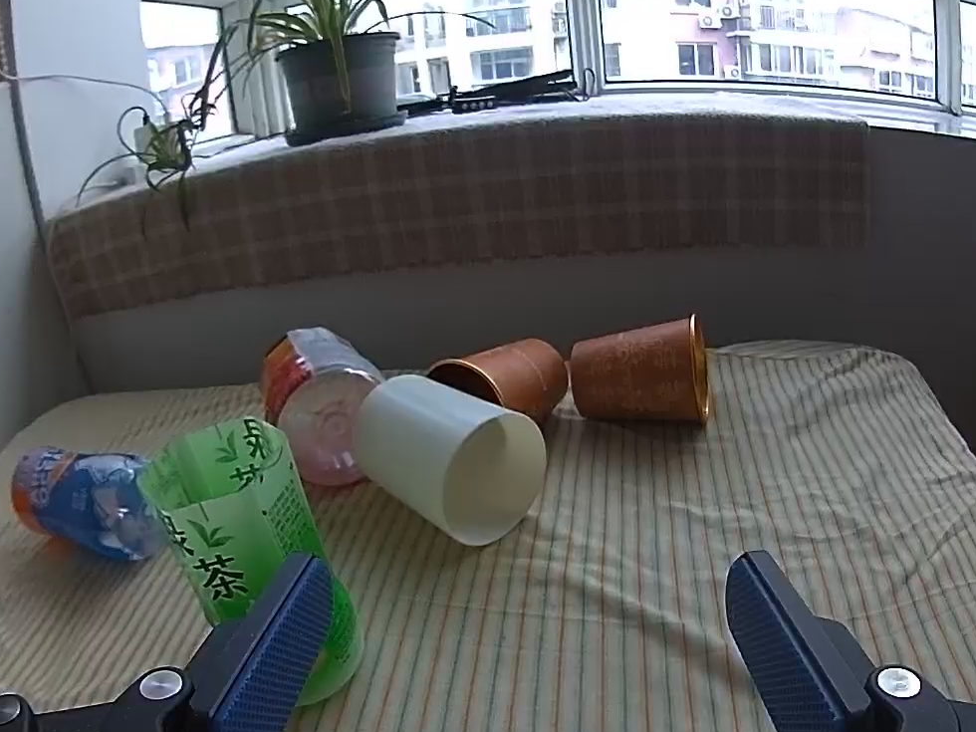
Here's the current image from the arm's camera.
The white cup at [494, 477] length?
approximately 0.109 m
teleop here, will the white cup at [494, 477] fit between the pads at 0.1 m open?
yes
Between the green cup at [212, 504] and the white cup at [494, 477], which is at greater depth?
the white cup
